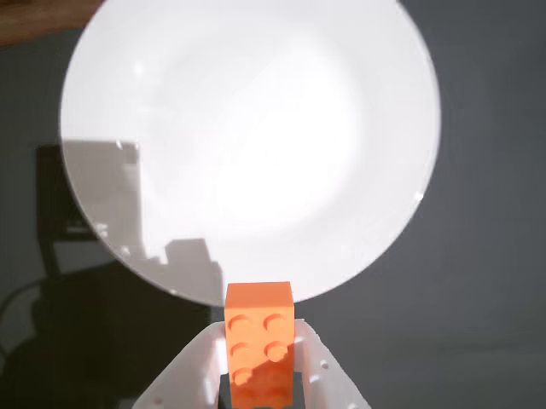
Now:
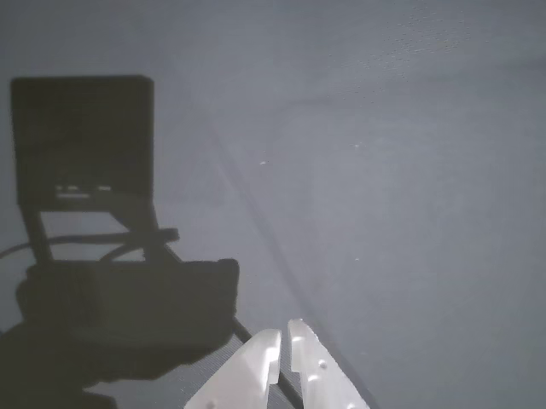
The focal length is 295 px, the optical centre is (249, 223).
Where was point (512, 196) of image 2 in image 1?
out of view
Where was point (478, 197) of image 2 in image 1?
out of view
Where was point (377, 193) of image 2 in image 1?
out of view
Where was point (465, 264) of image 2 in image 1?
out of view
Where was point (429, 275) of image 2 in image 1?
out of view
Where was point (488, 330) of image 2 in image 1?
out of view
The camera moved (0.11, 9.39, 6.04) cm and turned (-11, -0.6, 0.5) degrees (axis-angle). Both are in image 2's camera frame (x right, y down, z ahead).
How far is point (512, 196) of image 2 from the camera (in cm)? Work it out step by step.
In image 1: out of view, so can't triangulate
Estimated depth ≈ 11.2 cm
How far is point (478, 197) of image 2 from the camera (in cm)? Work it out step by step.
In image 1: out of view, so can't triangulate
Estimated depth ≈ 11.4 cm
